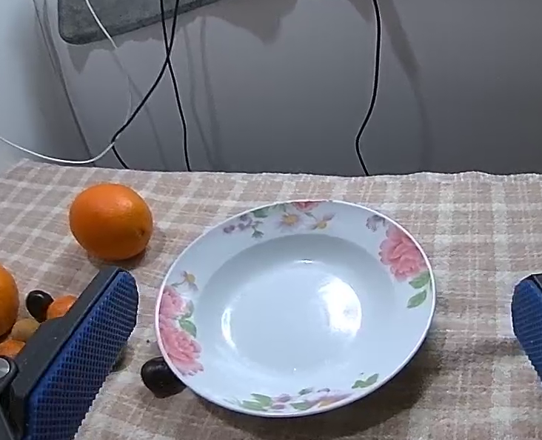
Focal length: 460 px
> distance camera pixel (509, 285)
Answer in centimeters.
28.9 cm
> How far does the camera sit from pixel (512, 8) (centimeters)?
39.9 cm
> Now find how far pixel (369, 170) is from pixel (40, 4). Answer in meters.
0.544 m
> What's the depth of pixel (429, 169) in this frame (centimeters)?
56.5 cm
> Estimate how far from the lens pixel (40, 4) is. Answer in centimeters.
56.8 cm
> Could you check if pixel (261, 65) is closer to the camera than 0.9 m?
yes
